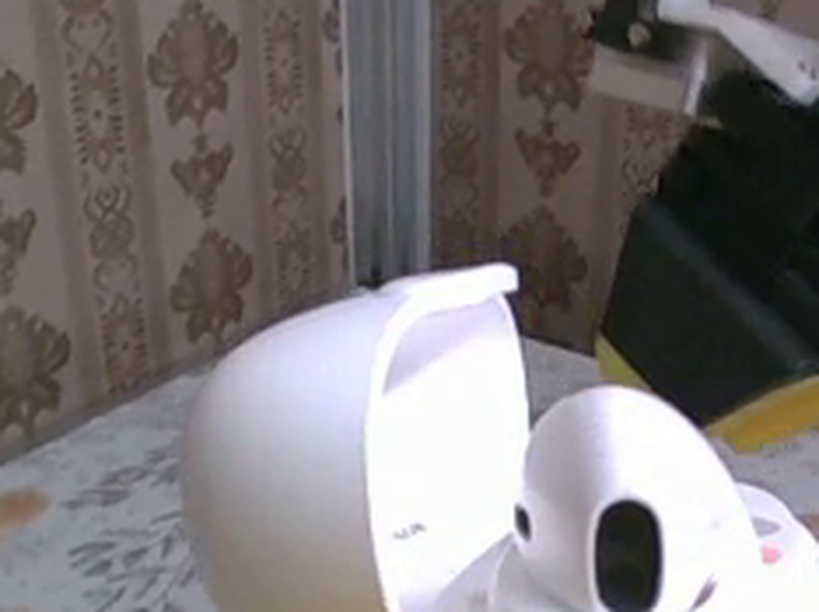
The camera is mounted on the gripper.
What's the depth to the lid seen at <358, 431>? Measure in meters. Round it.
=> 0.07 meters
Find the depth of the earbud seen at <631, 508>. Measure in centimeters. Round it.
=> 7 centimeters
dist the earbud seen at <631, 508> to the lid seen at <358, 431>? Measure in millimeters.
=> 15 millimeters
